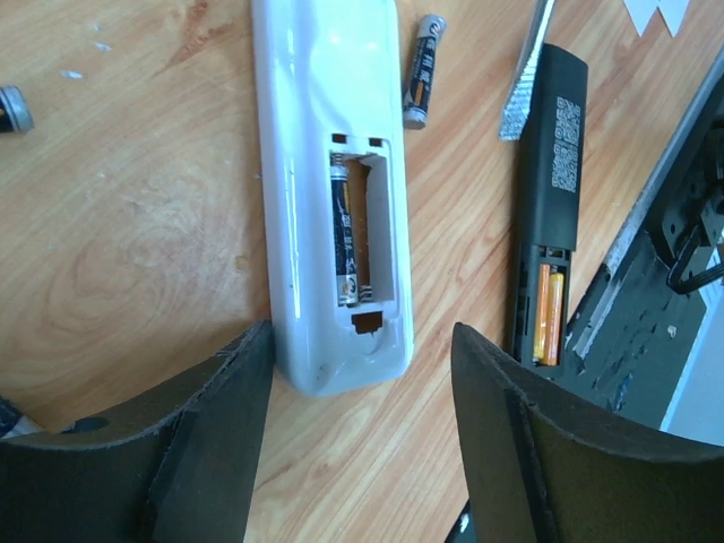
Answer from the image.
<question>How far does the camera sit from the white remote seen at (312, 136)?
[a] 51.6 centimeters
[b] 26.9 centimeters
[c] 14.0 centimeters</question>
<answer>[c]</answer>
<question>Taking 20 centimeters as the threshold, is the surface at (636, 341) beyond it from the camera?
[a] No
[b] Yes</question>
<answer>[b]</answer>
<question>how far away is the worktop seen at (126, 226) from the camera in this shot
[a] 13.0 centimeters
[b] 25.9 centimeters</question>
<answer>[a]</answer>
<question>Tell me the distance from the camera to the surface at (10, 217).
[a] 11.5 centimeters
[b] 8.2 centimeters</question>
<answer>[a]</answer>
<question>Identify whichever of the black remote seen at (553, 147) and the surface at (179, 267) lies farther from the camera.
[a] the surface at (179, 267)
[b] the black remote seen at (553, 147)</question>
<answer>[b]</answer>
